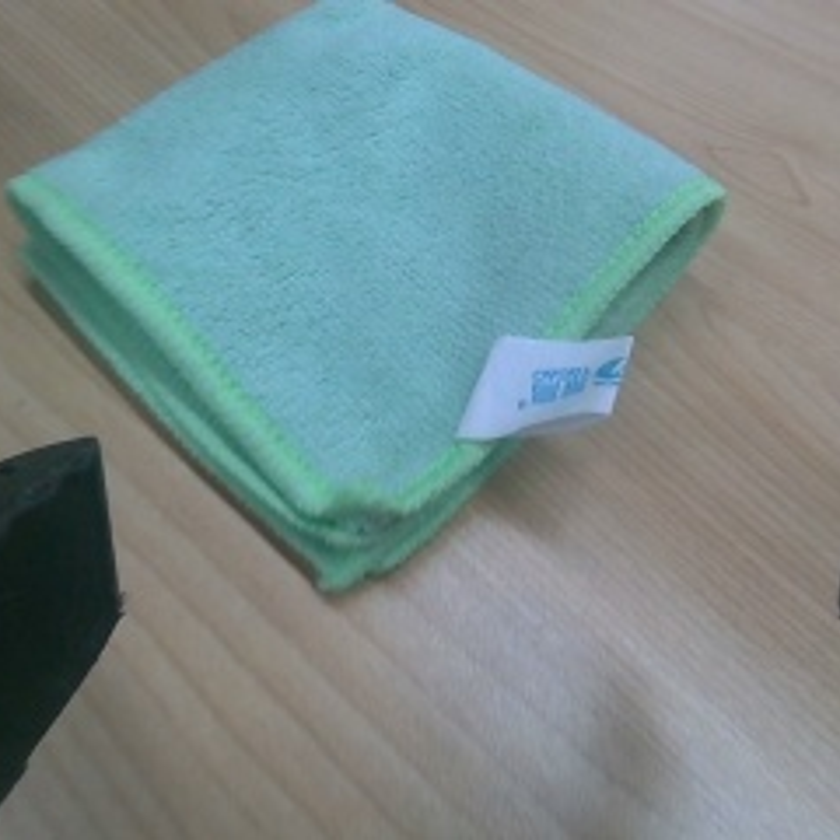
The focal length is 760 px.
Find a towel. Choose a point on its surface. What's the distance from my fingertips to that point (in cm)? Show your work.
Where the fingertips would meet: pixel (467, 478), depth ≈ 11.2 cm
Towel: pixel (365, 204), depth ≈ 16.9 cm
Ahead = object depth - fingertip depth = 16.9 - 11.2 = 5.7 cm
Right of the fingertips ≈ -1.8 cm
Down from the fingertips ≈ -5.7 cm
Distance = √(ahead² + right² + down²) = √(5.7² + (-1.8)² + (-5.7)²) = 8.3 cm
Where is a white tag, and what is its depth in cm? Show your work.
Location: (547, 393)
Opposite edges: (477, 388), (617, 388)
Size in the image = 617 - 477 = 140 px
Real size ≈ 2.6 cm
Depth = focal length × real size / size in the image = 760 × 2.6 / 140 = 14.1 cm
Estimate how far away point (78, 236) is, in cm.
15.9
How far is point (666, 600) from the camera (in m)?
0.150
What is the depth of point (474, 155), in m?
0.170
